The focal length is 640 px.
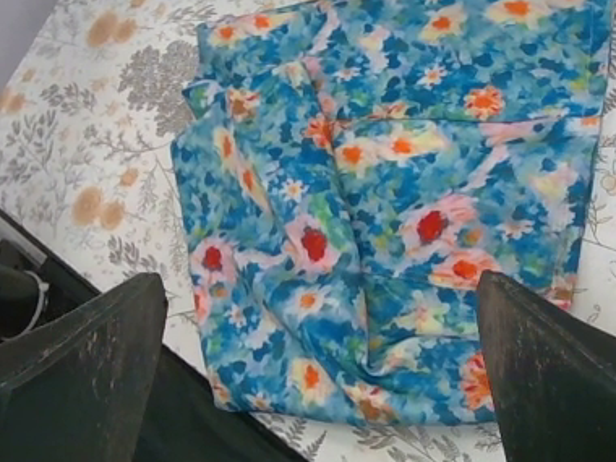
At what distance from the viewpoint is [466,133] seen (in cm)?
43.0

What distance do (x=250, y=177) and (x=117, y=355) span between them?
1.192ft

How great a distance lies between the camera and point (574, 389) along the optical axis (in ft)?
0.307

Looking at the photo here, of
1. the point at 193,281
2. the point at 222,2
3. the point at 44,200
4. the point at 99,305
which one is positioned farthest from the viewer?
the point at 44,200

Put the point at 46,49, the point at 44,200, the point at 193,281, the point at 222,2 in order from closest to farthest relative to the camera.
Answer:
1. the point at 193,281
2. the point at 222,2
3. the point at 44,200
4. the point at 46,49

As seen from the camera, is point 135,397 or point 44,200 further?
point 44,200

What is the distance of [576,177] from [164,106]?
390mm

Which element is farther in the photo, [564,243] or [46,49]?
[46,49]

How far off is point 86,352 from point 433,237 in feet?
1.073

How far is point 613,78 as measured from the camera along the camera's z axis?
15.65 inches

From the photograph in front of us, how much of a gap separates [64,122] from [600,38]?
0.534 metres

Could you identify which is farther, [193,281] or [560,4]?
[193,281]

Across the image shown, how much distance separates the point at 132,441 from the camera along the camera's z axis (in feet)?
0.419

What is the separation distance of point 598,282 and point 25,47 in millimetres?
739

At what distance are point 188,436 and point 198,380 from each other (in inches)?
1.63

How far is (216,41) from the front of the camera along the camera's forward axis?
57.5 centimetres

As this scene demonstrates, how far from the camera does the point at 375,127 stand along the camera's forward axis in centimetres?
46.2

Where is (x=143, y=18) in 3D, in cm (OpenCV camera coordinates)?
(-17.6, -22.7, 67.5)

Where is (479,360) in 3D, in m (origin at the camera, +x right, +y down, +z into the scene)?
(0.096, 0.073, 0.358)

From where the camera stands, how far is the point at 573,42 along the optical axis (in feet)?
1.356

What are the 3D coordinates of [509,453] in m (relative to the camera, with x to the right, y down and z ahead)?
(0.040, 0.044, 0.126)

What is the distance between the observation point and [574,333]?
10.3 centimetres

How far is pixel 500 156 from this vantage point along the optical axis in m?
0.404
